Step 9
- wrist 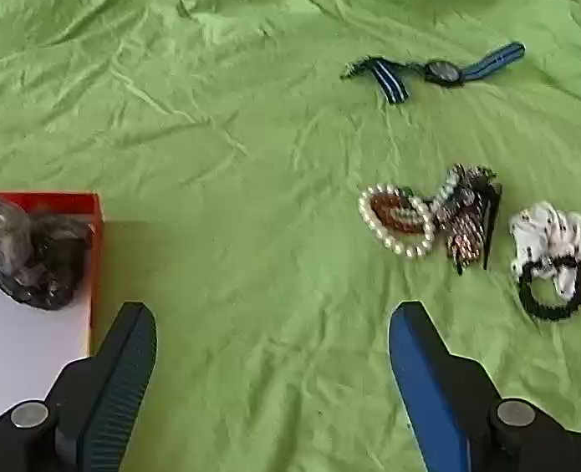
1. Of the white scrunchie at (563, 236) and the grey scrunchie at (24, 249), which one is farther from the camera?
the white scrunchie
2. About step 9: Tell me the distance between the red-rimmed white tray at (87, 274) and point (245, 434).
0.152 m
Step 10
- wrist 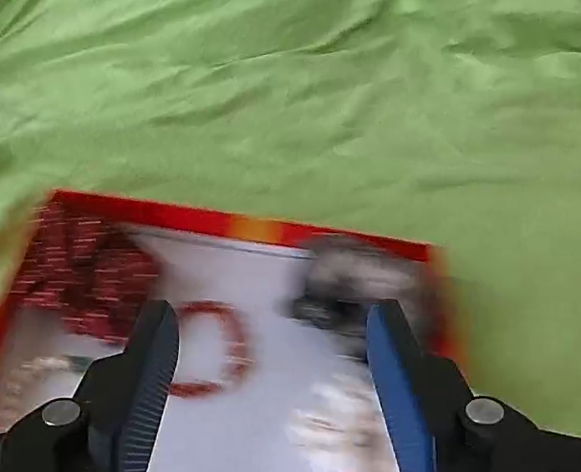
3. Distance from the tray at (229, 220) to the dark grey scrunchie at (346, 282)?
0.098 m
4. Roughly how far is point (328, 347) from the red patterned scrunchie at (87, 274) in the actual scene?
0.149 m
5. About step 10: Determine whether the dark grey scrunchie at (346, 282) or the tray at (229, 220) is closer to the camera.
the dark grey scrunchie
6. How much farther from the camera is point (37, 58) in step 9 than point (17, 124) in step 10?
0.109 m
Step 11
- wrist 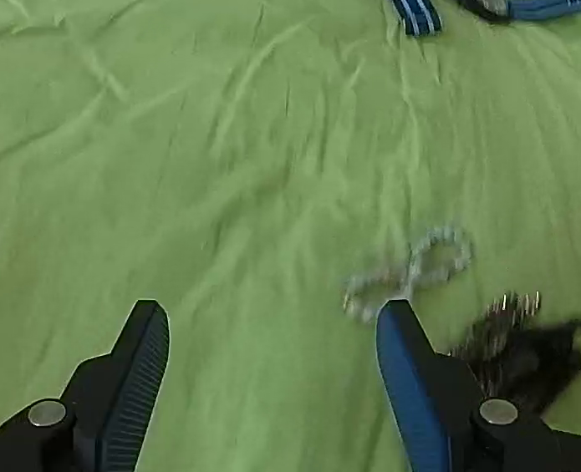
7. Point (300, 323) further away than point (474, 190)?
no
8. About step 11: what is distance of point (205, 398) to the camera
0.165 m
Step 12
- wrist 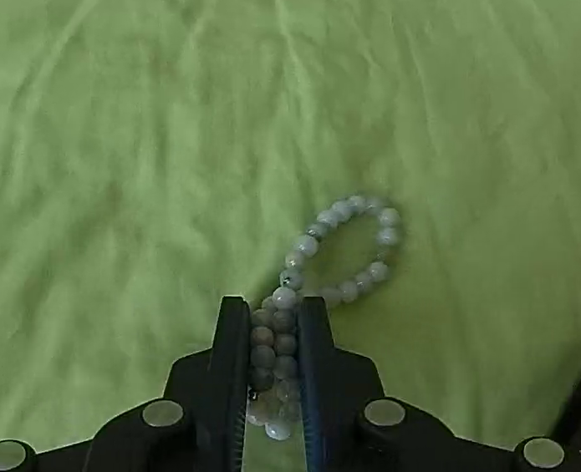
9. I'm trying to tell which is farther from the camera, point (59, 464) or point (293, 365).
point (293, 365)
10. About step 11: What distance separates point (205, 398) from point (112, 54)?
0.147 m
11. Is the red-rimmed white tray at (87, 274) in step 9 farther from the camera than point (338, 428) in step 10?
yes
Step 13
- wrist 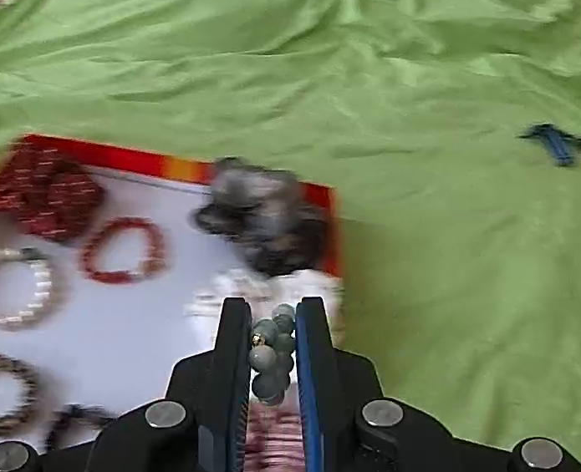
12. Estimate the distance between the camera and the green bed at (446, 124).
0.541 m
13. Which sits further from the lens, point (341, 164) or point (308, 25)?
point (308, 25)
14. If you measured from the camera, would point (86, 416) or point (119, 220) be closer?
point (86, 416)
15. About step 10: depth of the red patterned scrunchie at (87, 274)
0.279 m
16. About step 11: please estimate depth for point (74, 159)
0.182 m
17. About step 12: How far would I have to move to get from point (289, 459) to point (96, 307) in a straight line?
0.062 m
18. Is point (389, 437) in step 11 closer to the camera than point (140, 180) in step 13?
yes
